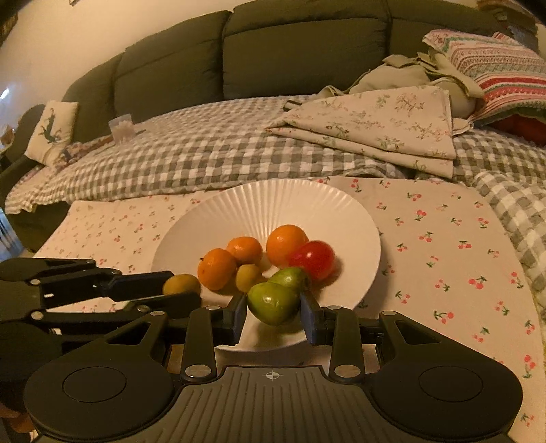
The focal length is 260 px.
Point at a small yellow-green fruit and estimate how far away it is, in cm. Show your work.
Position in the image: (249, 276)
Endpoints: (235, 285), (260, 268)
Size in pixels = sqrt((260 - 235)^2 + (285 - 268)^2) = 30 px
True size: about 2.6 cm
Depth = focal length * true size / size in pixels = 260 * 2.6 / 30 = 22.5 cm
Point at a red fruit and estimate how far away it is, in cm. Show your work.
Position in the image: (312, 259)
Endpoints: (297, 248), (333, 270)
Size in pixels = sqrt((333 - 297)^2 + (270 - 248)^2) = 42 px
True size: about 3.4 cm
Depth = focal length * true size / size in pixels = 260 * 3.4 / 42 = 21.0 cm
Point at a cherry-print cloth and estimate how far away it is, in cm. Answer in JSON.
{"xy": [443, 239], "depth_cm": 22.1}
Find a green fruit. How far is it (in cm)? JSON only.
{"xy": [273, 303], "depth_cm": 13.1}
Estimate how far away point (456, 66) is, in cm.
34.7
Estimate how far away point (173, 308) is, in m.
0.150
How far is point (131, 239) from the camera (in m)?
0.341
